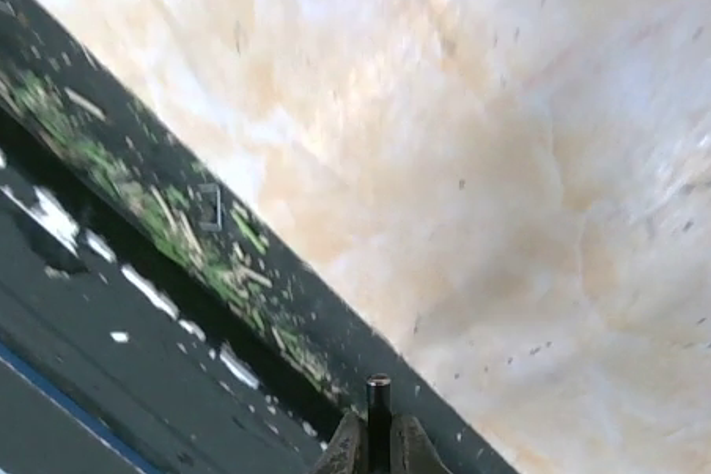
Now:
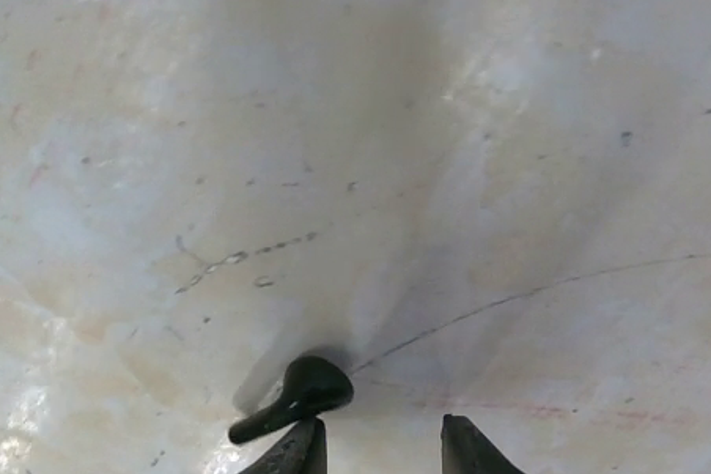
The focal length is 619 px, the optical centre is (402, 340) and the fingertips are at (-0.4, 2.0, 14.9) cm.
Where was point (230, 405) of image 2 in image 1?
[645, 320]
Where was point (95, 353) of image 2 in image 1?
[563, 221]
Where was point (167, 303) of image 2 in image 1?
[664, 196]
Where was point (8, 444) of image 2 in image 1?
[424, 284]
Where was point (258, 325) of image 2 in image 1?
out of view
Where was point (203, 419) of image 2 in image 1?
[610, 325]
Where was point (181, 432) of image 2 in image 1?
[581, 330]
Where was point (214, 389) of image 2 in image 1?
[643, 298]
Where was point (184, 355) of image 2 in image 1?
[643, 252]
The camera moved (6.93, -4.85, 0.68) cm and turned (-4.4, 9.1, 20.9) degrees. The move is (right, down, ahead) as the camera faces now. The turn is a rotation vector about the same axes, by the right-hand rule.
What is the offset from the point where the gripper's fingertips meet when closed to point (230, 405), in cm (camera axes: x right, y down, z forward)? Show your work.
Match in image 1: (645, 320)
Lens distortion: small
With the camera's turn undone = (645, 320) rotated by (4.4, -9.1, -20.9) degrees = (511, 210)
Parallax in x = 511 - 230 = 281 px
Pixels from centre = 511 - 402 = 109 px
Depth = (focal length * move right - pixels from centre * move ahead) / parallax = (619 * 6.93 - 109 * 0.68) / 281 = (4289.67 - 74.12) / 281 = 4215.55 / 281 = 15.0 cm
Right of the camera = (x - centre x) * depth / focal length = (230 - 402) * 15.0 / 619 = -4.2 cm
Down from the camera = (y - centre y) * depth / focal length = (405 - 340) * 15.0 / 619 = 1.6 cm
From the fingertips = (right, down, depth) - fingertips = (-4.2, 1.6, 15.0) - (-0.4, 2.0, 14.9) = (-3.8, -0.4, 0.1) cm
Between the fingers? maybe
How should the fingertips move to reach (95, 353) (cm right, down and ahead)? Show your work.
Match in image 1: (563, 221)
Lens distortion: small
With the camera's turn undone = (563, 221) rotated by (4.4, -9.1, -20.9) degrees = (405, 143)
Parallax in x = 405 - 95 = 310 px
Pixels from centre = 405 - 402 = 3 px
Depth = (focal length * move right - pixels from centre * move ahead) / parallax = (619 * 6.93 - 3 * 0.68) / 310 = (4289.67 - 2.04) / 310 = 4287.63 / 310 = 13.8 cm
Right of the camera = (x - centre x) * depth / focal length = (95 - 402) * 13.8 / 619 = -6.8 cm
Down from the camera = (y - centre y) * depth / focal length = (353 - 340) * 13.8 / 619 = 0.3 cm
From the fingertips = (right, down, depth) - fingertips = (-6.8, 0.3, 13.8) - (-0.4, 2.0, 14.9) = (-6.4, -1.7, -1.1) cm
Between the fingers? no
